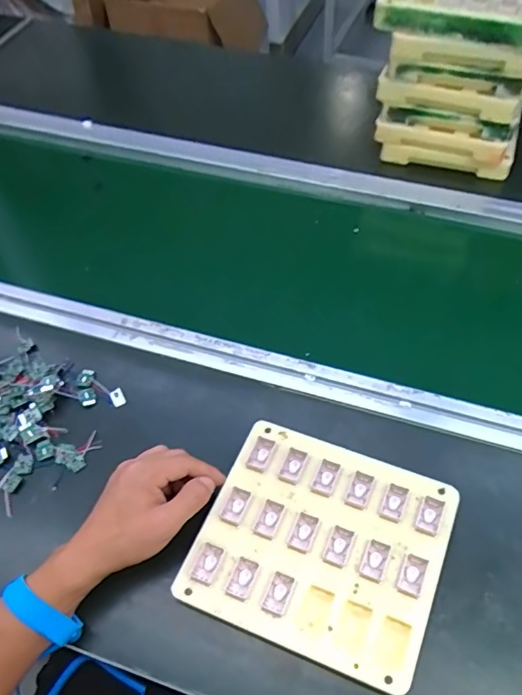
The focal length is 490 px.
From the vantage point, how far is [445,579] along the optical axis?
37.6cm

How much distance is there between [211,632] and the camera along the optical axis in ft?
1.20

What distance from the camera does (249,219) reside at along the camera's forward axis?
876 mm

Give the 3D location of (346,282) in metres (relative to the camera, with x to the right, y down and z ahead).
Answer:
(0.150, -0.105, 0.874)

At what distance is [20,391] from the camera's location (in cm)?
51.7

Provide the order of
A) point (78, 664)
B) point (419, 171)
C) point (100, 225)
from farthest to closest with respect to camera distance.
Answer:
1. point (100, 225)
2. point (419, 171)
3. point (78, 664)

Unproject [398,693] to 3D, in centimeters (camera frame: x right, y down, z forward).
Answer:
(10.0, 25.3, 30.9)

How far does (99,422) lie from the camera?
503mm

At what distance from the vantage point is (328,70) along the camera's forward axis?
2.61 metres

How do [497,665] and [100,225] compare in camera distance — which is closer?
[497,665]

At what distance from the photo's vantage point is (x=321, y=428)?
1.638ft

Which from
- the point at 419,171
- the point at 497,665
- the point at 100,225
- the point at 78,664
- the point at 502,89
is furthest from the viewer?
the point at 100,225

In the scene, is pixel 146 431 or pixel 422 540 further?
pixel 146 431

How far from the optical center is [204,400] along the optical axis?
0.52m

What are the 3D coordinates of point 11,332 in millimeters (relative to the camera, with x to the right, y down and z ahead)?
(-289, -10, 593)

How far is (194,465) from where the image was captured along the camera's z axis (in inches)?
16.21

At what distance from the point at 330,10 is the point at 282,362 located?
2.37 metres

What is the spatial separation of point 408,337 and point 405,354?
0.116ft

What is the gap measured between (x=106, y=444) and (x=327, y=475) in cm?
22.8

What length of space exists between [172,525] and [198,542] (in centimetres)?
2.7

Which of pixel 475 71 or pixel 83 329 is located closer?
pixel 83 329

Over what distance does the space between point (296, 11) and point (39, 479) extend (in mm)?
2665

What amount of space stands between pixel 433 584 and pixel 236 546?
16.5 centimetres
